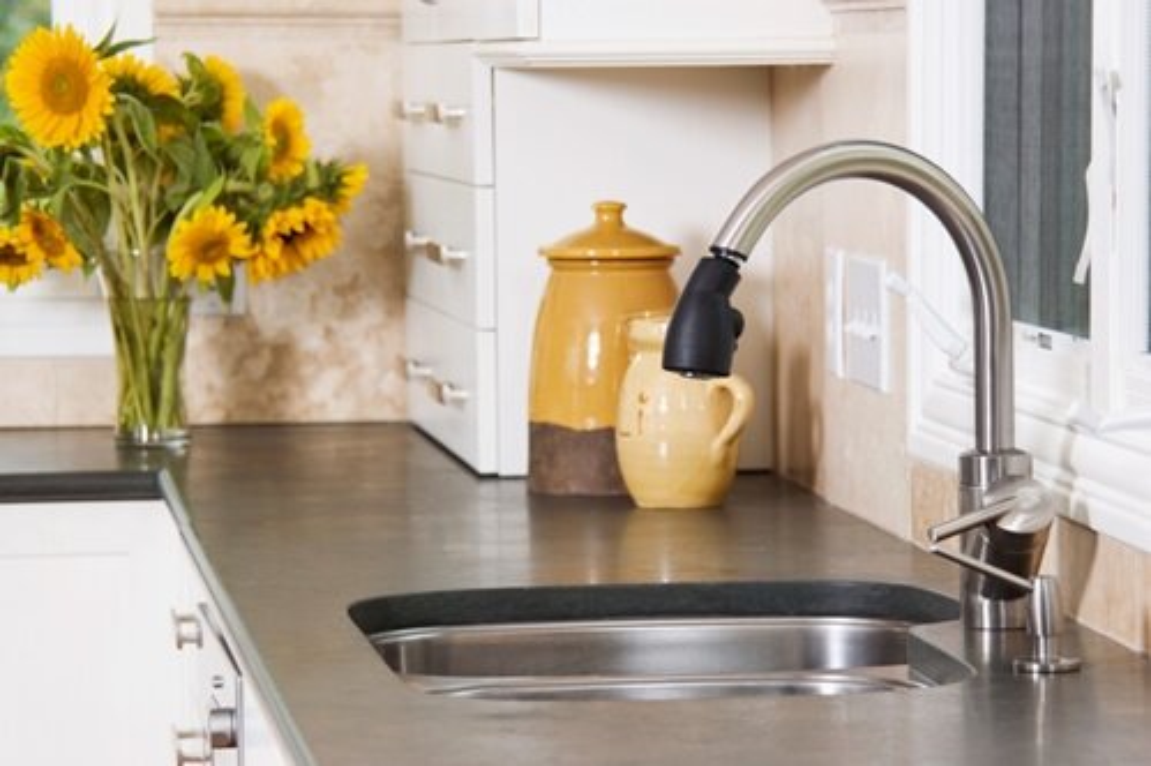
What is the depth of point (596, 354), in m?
3.574
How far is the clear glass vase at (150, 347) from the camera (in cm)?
411.1
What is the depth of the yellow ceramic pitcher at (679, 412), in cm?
338.9
